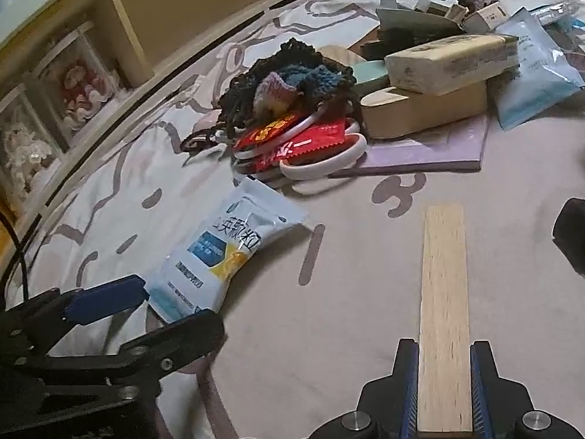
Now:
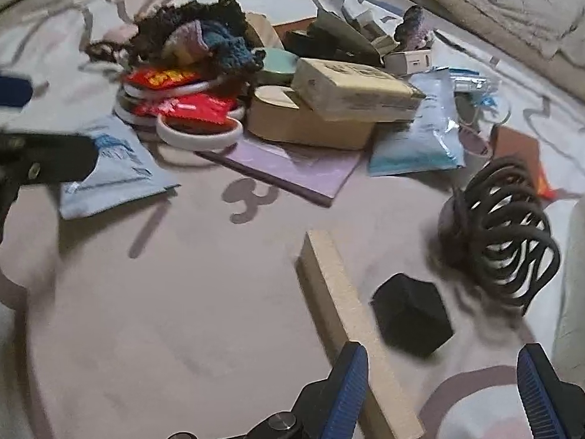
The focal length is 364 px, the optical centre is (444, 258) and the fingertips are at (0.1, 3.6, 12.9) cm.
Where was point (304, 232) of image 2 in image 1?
[464, 201]
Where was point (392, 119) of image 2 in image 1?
[499, 71]
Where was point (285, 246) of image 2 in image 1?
[450, 220]
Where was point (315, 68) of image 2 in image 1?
[405, 57]
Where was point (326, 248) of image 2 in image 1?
[491, 208]
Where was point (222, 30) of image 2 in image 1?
[299, 69]
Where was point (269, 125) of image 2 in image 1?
[388, 125]
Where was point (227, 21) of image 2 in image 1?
[299, 60]
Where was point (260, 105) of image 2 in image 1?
[371, 110]
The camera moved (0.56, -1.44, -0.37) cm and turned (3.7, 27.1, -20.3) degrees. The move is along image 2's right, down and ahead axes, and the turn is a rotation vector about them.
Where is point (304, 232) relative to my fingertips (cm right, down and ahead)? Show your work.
Same point in image 1: (464, 201)
Lens distortion: small
Corrected for the turn = (464, 201) rotated by (-3.7, -27.1, 20.3) degrees = (303, 200)
Disparity in y = 200 - 232 = -32 px
Pixels from centre = 200 - 258 = -58 px
Depth = (focal length · move down - pixels from centre · move ahead) / disparity = (364 · (-1.44) - (-58) · (-0.37)) / (-32) = (-524.16 - 21.46) / (-32) = -545.62 / (-32) = 17.1 cm
Right of the camera ≈ -7.0 cm
Down from the camera ≈ -1.3 cm
From the fingertips = (right, down, depth) - fingertips = (-7.0, -1.3, 17.1) - (0.1, 3.6, 12.9) = (-7.1, -4.9, 4.2) cm
Between the fingers? no
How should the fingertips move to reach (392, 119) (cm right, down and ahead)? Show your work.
Same point in image 1: (499, 71)
Lens distortion: too large to triangulate
Depth by eye ≈ 21.9 cm
Right of the camera ≈ -3.4 cm
Down from the camera ≈ -8.9 cm
From the fingertips = (right, down, depth) - fingertips = (-3.4, -8.9, 21.9) - (0.1, 3.6, 12.9) = (-3.5, -12.5, 9.0) cm
Between the fingers? no
